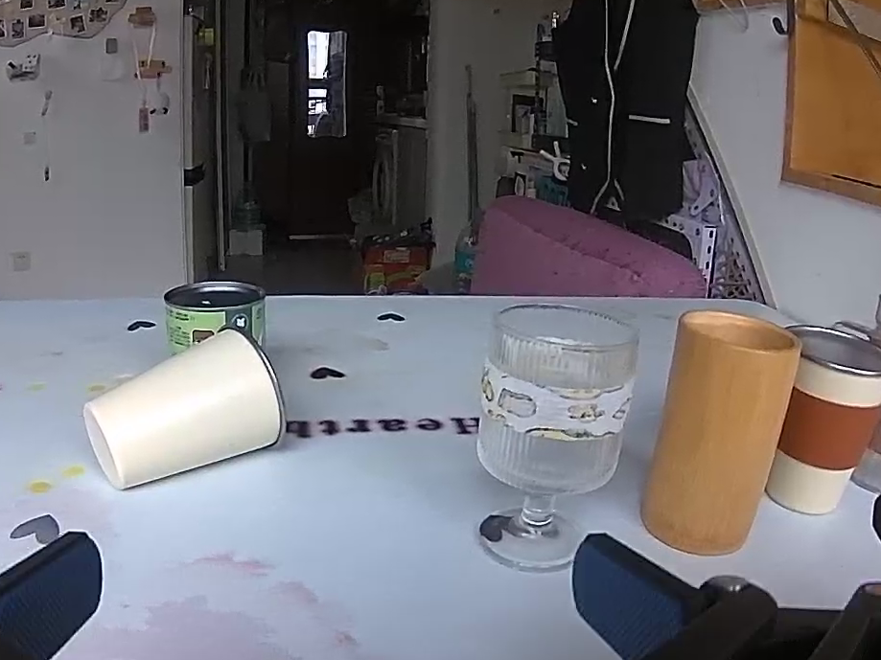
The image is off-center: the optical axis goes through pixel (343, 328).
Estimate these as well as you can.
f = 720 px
> What translation vector, in centimeters, points from the camera to the wooden tumbler? Axes: x right, y up, z backward.
(19.1, -3.0, -32.2)
> Suppose the camera sits at the origin with axes x right, y up, z backward. Where, in centimeters, is the cream cup?
(-8.6, -2.1, -40.6)
